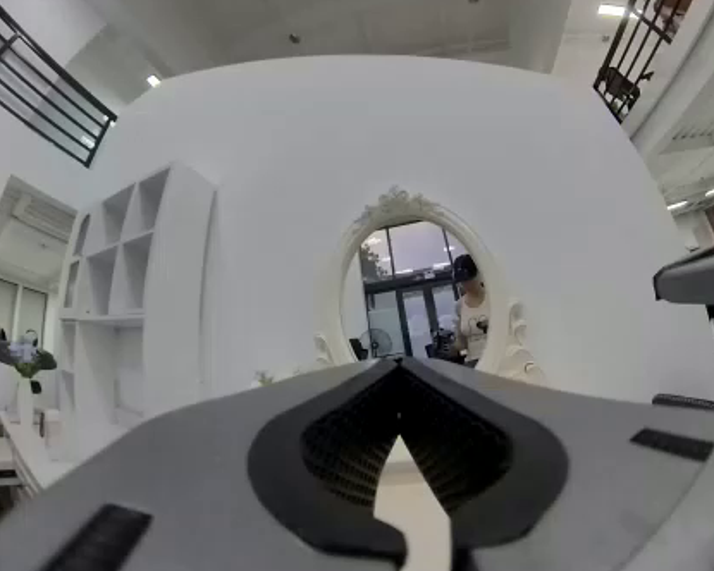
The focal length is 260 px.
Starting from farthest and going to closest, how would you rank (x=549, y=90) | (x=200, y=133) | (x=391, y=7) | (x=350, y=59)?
(x=391, y=7), (x=200, y=133), (x=350, y=59), (x=549, y=90)

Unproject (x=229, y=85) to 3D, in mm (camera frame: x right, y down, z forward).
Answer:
(-965, -1346, 1421)

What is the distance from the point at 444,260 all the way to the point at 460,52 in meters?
5.230

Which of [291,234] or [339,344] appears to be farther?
[291,234]

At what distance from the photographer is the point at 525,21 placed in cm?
243.2

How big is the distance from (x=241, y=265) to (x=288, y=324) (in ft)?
1.060

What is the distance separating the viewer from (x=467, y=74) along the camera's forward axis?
887 mm

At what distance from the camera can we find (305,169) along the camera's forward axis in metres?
1.023

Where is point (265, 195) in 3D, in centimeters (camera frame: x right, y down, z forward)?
(-40.4, -37.6, 106.2)

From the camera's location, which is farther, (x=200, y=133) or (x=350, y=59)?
(x=200, y=133)

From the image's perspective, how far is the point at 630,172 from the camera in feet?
1.947

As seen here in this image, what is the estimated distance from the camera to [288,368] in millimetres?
890

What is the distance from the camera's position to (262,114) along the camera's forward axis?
1208 mm

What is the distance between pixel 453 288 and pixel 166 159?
6.147 feet

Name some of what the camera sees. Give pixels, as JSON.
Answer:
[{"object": "mirror", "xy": [406, 282]}]

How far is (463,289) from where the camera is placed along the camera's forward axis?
30.37 inches

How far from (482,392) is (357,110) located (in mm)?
1254

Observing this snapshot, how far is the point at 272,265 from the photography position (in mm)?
979
